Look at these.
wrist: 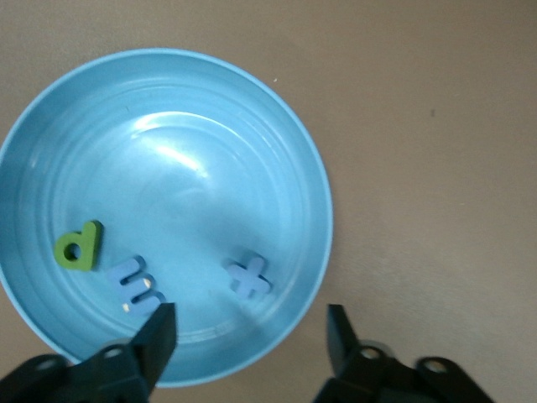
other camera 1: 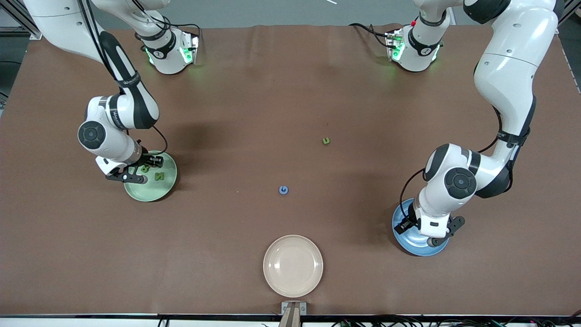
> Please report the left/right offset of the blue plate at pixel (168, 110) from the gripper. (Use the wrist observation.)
5.5 centimeters to the left
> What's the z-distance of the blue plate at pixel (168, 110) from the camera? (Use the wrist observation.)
approximately 20.4 centimeters
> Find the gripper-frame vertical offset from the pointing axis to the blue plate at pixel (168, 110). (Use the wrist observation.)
11.8 centimeters up
